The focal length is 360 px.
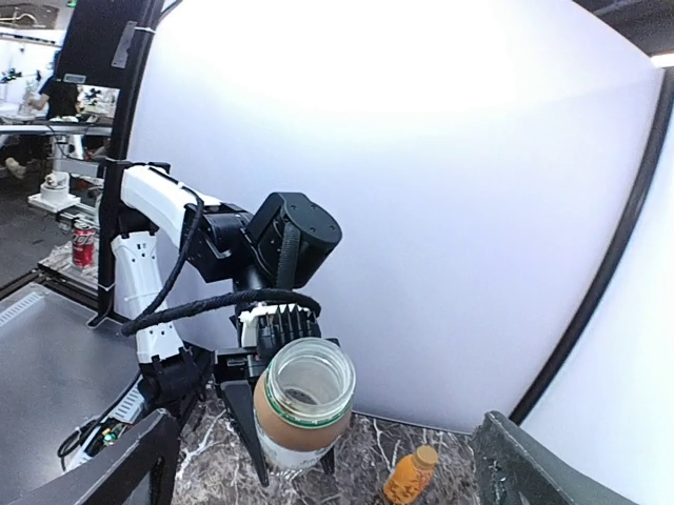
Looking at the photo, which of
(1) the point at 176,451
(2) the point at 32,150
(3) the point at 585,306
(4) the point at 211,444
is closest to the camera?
(1) the point at 176,451

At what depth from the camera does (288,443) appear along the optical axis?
0.503ft

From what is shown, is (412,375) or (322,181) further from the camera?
(412,375)

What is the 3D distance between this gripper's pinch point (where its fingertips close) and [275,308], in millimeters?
118

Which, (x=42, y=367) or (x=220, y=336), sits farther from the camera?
(x=220, y=336)

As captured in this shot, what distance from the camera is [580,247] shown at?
61.4 centimetres

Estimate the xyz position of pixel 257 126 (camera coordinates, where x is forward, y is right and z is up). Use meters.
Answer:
(0.578, -0.118, 0.214)

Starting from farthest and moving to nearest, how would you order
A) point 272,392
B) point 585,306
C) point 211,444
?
point 585,306 → point 211,444 → point 272,392

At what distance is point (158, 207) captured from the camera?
391mm

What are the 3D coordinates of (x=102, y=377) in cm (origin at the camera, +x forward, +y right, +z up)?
(55.9, -42.0, -23.2)

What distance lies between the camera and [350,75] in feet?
1.774

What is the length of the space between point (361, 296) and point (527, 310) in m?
0.352

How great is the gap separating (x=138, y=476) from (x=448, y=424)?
85.4 cm

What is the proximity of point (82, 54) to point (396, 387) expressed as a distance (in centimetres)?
99.4

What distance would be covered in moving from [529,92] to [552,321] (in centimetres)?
47.5

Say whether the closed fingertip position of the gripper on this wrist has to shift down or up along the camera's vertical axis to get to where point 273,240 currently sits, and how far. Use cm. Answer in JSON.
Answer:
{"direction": "up", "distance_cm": 6.3}

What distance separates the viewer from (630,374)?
47.7 cm

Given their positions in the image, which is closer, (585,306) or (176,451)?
(176,451)

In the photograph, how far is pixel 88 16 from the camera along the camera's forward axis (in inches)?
20.30

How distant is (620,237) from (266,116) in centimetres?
73.7

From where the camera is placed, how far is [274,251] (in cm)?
29.3

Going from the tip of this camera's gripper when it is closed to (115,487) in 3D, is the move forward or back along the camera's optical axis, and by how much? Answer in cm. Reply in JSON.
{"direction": "back", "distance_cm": 3.5}

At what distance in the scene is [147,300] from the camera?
1.566ft

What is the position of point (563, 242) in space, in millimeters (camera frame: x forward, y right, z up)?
(613, 471, 22)

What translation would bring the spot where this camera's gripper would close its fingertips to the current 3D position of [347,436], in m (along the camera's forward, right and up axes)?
(0.547, 0.038, -0.303)

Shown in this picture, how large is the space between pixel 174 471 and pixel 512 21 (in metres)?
0.717

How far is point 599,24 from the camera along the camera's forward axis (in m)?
0.459
